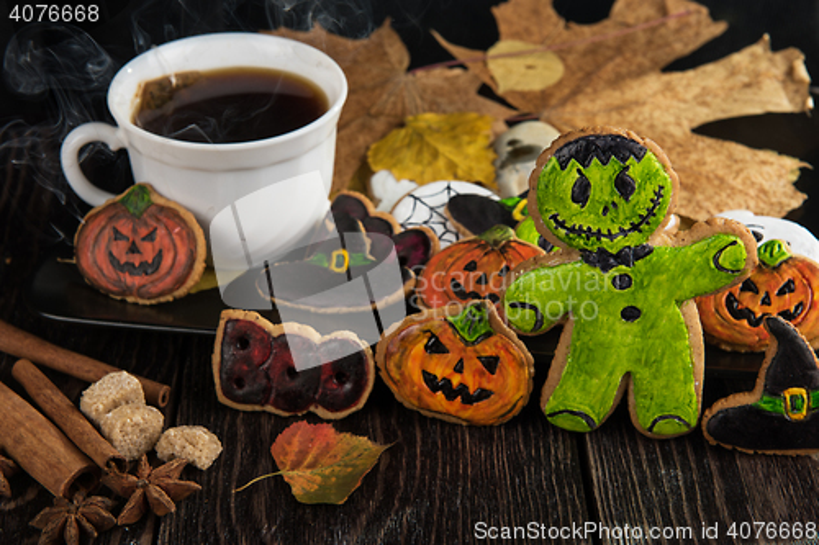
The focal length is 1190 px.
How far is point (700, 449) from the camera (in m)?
0.425
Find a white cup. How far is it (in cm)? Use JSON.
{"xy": [225, 164], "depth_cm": 44.5}
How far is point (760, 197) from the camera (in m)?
0.516
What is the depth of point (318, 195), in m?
0.483
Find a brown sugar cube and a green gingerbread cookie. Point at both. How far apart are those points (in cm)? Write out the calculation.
Brown sugar cube: at (189, 445), depth: about 41.9 cm
Green gingerbread cookie: at (621, 282), depth: about 40.0 cm
Difference across the image: about 16.0 cm
Depth difference = 41.9 - 40.0 = 1.9 cm
Distance = sqrt(difference across the image^2 + depth difference^2) = sqrt(16.0^2 + 1.9^2) = 16.1 cm
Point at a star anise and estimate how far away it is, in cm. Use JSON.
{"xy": [151, 490], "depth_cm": 40.5}
